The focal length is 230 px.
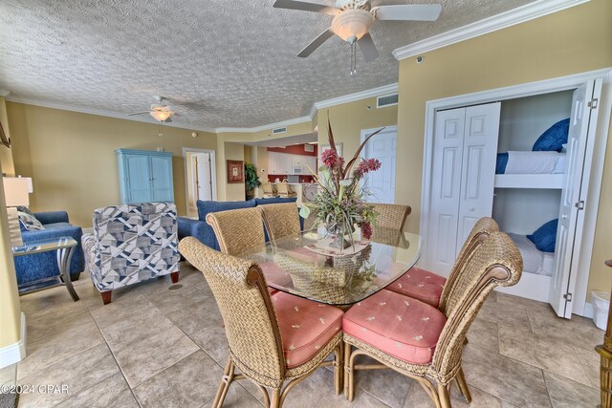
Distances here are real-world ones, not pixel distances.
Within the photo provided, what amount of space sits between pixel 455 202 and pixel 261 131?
559 centimetres

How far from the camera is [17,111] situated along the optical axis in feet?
14.1

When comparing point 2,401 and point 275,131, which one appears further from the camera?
point 275,131

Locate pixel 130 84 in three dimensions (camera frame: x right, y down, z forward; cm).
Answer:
(-282, -192, 373)

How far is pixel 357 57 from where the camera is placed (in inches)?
114

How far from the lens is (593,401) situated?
1276mm

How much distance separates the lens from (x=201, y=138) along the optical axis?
690cm

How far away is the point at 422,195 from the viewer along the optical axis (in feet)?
9.12

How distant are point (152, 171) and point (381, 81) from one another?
539cm

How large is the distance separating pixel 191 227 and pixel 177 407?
6.64ft

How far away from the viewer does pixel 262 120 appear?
616 cm

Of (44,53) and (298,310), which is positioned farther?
(44,53)

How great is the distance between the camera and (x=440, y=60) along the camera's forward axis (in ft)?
8.45

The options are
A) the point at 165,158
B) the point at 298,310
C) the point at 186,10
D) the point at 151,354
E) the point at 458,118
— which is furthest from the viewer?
the point at 165,158

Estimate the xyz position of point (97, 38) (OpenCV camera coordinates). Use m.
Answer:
(-2.25, -1.78, 2.50)

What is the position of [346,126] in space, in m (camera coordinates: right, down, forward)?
(0.78, -1.49, 4.46)

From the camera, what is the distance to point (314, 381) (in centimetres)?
143

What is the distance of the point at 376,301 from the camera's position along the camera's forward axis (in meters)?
1.36

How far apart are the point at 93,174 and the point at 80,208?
2.58 feet

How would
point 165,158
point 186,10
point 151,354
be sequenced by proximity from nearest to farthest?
point 151,354, point 186,10, point 165,158

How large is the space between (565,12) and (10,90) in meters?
7.45

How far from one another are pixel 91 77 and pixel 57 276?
2895mm

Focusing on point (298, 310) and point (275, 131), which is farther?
point (275, 131)
